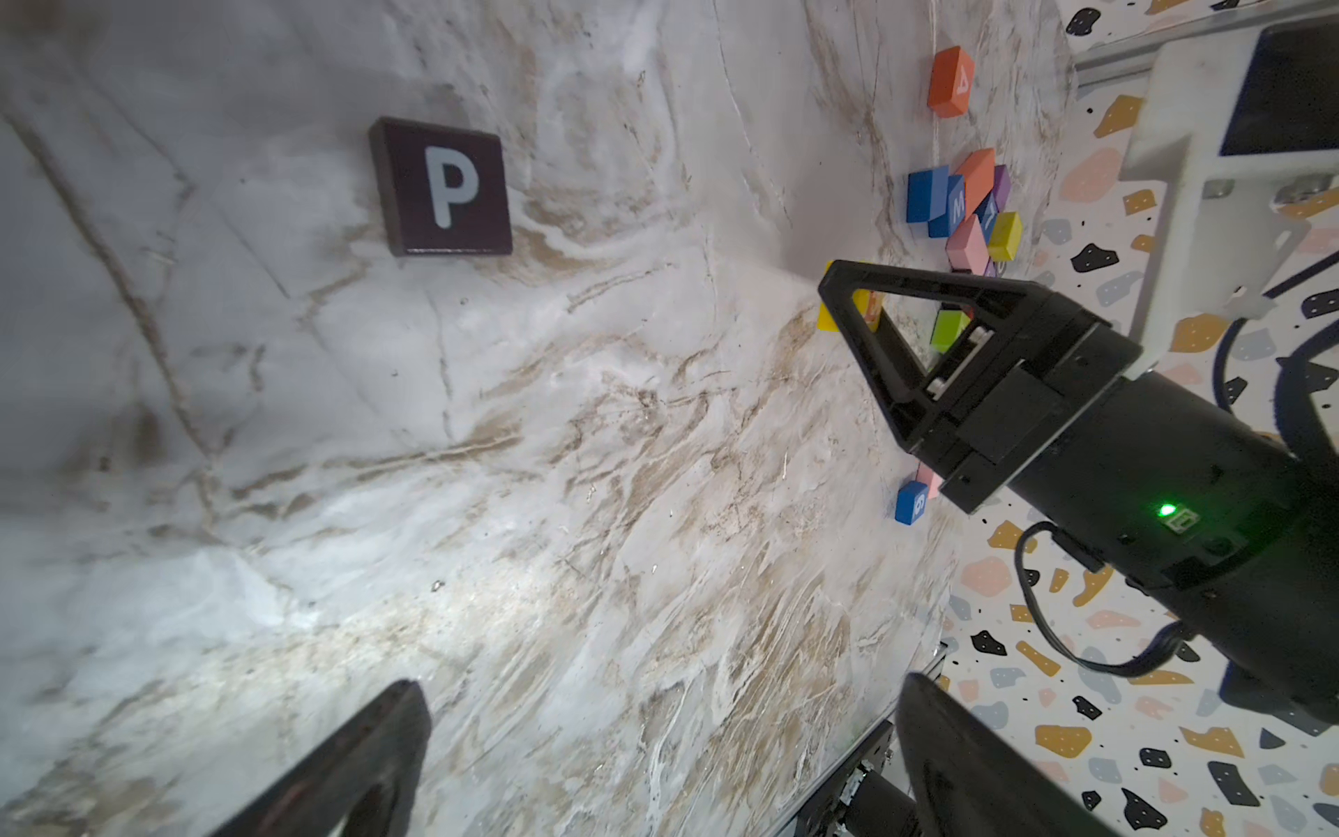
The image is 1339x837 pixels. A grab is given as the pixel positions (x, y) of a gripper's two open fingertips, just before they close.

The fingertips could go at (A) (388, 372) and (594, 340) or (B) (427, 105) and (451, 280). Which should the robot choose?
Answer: B

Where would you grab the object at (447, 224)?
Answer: [[329, 188], [528, 205]]

